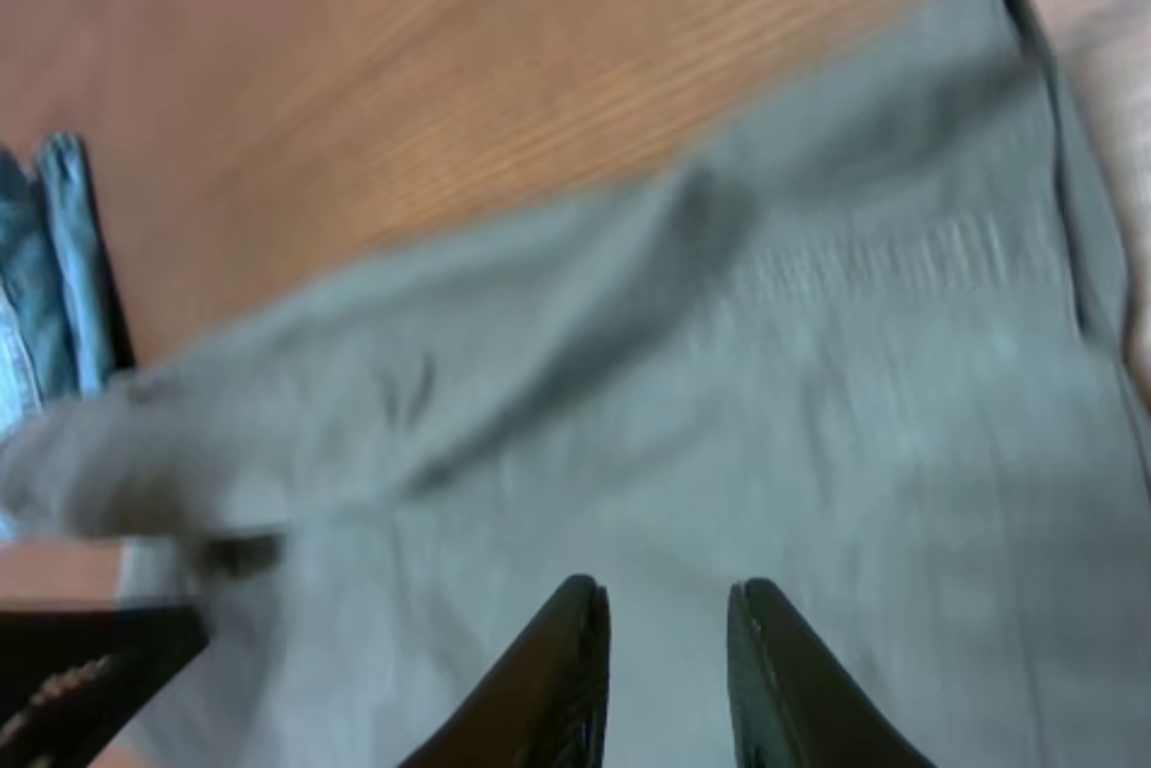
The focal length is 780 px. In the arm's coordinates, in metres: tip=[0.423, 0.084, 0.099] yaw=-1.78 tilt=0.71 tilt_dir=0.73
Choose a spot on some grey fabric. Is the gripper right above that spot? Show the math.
Grey fabric: pixel (745, 369)
Spot straight below the gripper: (931, 469)
Error right in the image: about -0.051 m
Error up in the image: about 0.021 m
Image right, in the arm's axes = (cos(yaw), sin(yaw)) = (cos(-1.78), sin(-1.78)) = (-0.208, -0.978)
Image up, in the arm's axes = (-sin(yaw), cos(yaw)) = (0.978, -0.208)
Move = error right * image right + error up * image up = -0.051 * (-0.208, -0.978) + 0.021 * (0.978, -0.208) = (0.031, 0.046) m
Goal = tip + move = (0.423, 0.084) + (0.031, 0.046) = (0.454, 0.130) m
Length of the move = sqrt(0.031^2 + 0.046^2) = 0.055 m
Lined up (within 0.02 m)? 0.055 >= 0.02, so no
